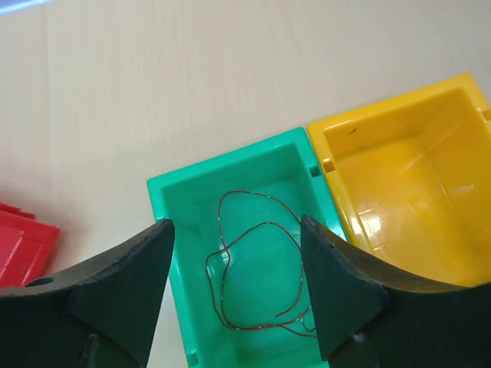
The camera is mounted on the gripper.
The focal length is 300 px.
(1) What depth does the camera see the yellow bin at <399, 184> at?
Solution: Around 26.9cm.
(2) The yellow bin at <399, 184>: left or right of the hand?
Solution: Right, that's it.
